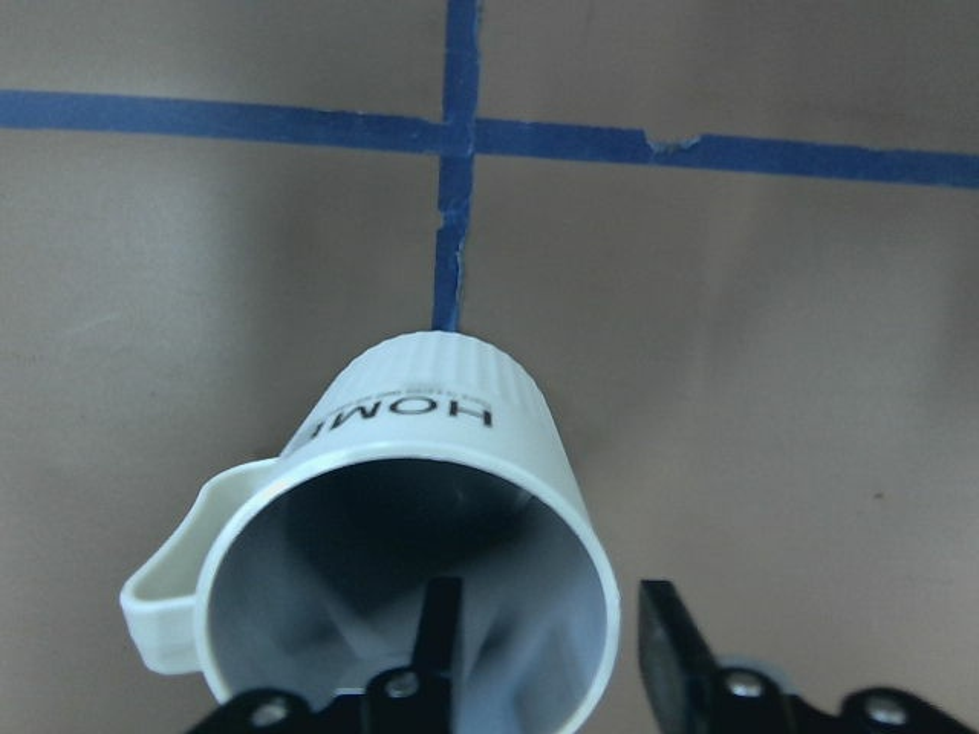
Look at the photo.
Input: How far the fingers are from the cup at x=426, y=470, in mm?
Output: 78 mm
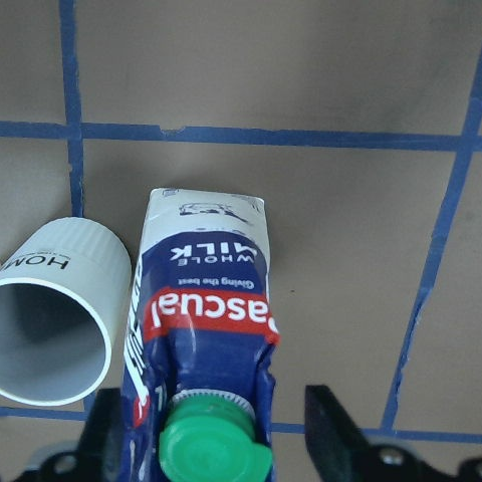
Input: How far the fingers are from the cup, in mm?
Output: 182 mm
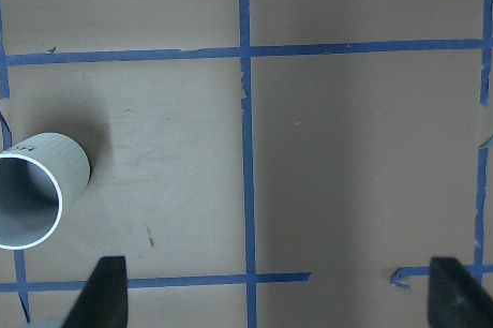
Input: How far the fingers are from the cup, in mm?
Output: 393 mm
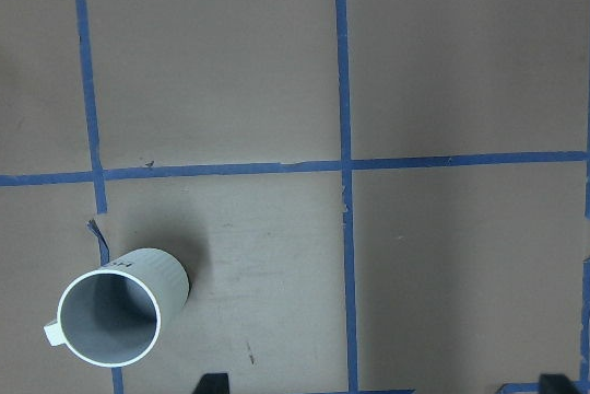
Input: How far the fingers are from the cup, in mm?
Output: 397 mm
